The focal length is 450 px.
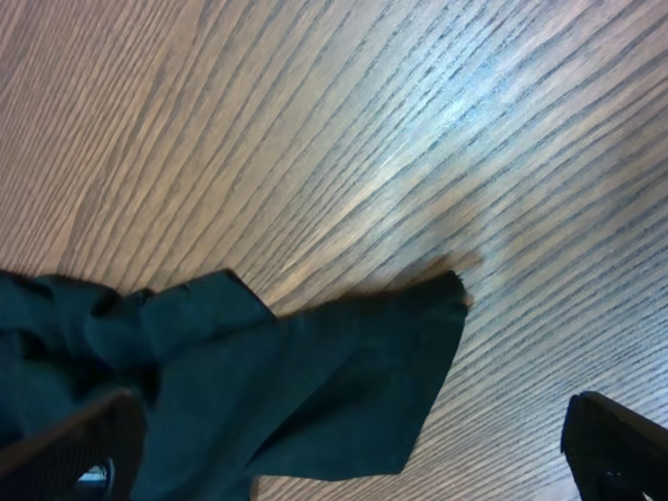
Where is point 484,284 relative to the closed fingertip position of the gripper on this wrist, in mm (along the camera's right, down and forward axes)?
(62, -20, 99)

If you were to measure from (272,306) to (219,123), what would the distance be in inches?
3.89

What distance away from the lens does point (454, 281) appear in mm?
198

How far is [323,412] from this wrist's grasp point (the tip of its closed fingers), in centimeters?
14.4

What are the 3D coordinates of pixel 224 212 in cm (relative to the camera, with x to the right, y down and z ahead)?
(-5.8, -2.0, 24.2)

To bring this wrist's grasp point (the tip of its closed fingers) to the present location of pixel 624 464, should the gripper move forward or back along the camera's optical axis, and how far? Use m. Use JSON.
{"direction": "back", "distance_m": 0.021}

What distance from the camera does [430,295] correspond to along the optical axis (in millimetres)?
202

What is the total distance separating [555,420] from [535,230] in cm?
8.8

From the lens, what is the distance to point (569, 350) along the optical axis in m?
0.19

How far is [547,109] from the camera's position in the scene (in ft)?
0.55

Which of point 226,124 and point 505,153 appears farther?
point 226,124

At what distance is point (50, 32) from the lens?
0.26 meters

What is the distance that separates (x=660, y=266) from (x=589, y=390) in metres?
0.06

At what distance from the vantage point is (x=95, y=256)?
295mm

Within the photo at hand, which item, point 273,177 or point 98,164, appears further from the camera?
point 98,164

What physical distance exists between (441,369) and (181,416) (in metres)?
0.16

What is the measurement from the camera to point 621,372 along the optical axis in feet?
0.59

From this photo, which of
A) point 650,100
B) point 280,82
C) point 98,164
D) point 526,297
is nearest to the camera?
point 650,100

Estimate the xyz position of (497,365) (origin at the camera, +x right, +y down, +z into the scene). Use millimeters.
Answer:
(74, 52, 201)

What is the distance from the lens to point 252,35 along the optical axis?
20.8 centimetres

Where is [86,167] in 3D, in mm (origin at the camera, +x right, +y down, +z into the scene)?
(-148, -50, 276)

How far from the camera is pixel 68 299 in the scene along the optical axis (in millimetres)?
294

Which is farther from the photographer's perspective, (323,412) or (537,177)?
(323,412)

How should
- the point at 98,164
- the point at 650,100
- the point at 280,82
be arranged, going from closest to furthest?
the point at 650,100 → the point at 280,82 → the point at 98,164

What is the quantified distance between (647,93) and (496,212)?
0.07 meters

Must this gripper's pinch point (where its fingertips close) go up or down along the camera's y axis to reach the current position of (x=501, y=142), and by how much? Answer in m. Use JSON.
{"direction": "up", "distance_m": 0.077}

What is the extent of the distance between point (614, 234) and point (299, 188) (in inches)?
5.37
